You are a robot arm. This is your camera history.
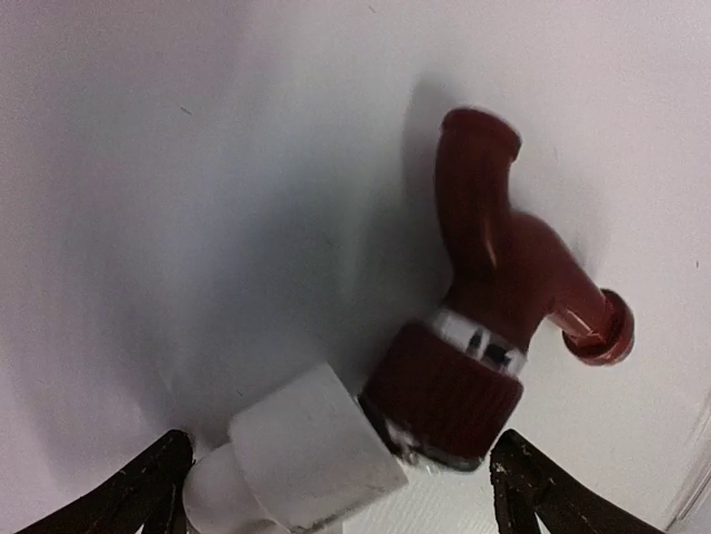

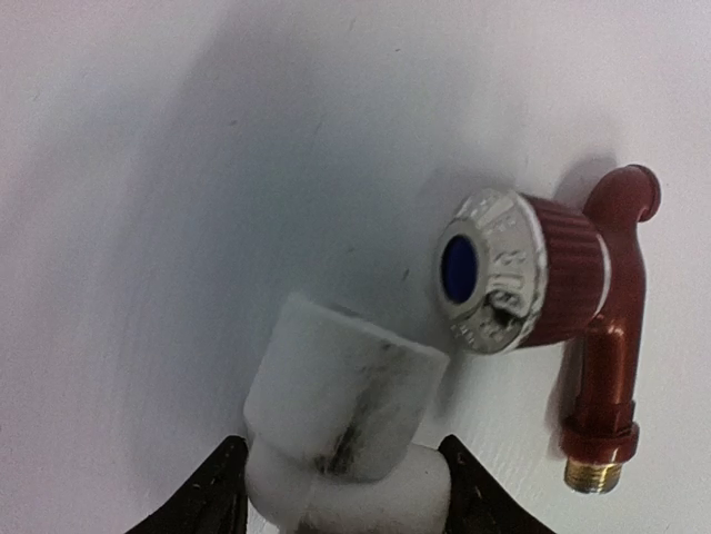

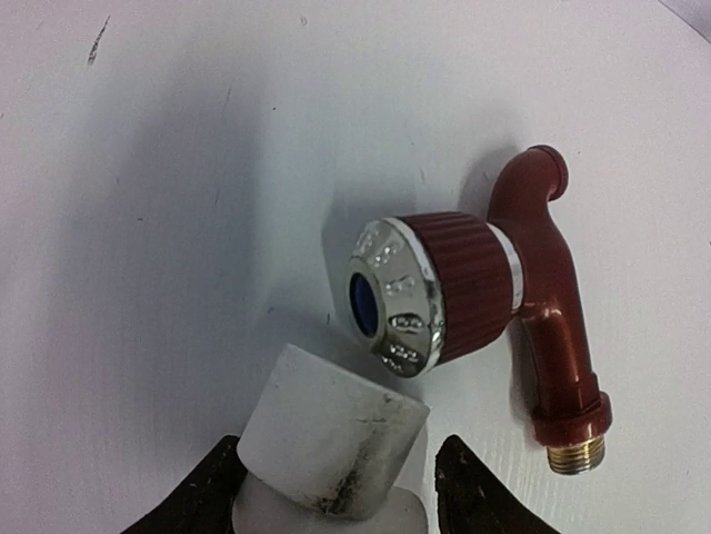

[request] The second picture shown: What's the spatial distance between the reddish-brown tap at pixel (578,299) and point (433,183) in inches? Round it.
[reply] 2 inches.
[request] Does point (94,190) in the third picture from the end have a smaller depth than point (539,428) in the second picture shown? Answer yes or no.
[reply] Yes.
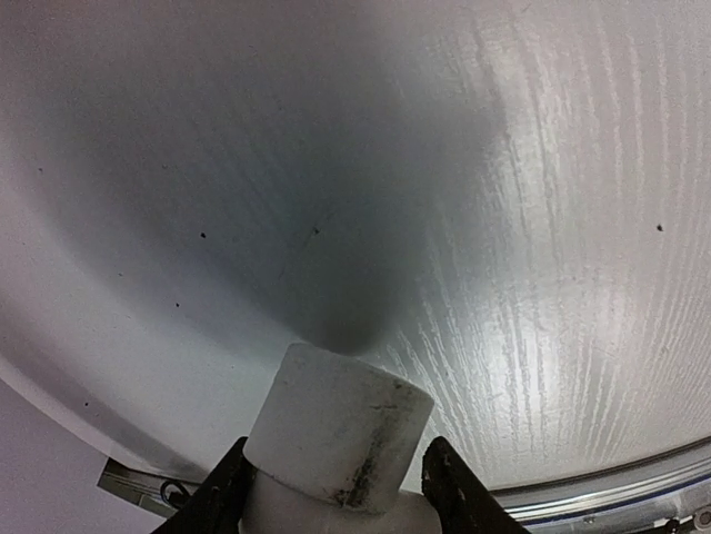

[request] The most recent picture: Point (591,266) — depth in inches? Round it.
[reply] 3 inches.
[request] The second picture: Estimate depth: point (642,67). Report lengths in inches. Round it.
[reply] 5 inches.
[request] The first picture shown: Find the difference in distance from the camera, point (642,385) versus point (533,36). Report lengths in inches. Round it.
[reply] 3 inches.
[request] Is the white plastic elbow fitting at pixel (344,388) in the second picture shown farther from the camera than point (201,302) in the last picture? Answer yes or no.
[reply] No.
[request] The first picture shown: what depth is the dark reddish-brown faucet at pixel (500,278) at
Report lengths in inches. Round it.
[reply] 4 inches.
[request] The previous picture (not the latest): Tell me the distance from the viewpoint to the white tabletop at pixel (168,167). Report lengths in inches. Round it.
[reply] 4 inches.
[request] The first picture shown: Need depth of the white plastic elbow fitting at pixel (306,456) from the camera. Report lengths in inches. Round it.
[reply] 3 inches.
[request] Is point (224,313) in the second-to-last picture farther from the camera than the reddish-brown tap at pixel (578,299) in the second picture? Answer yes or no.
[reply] Yes.
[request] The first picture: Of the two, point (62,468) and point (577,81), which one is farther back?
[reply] Point (577,81).
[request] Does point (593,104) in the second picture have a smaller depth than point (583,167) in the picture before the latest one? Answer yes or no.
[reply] Yes.
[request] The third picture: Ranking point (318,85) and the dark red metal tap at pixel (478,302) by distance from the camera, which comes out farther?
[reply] Point (318,85).
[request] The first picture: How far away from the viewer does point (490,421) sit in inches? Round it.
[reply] 3 inches.
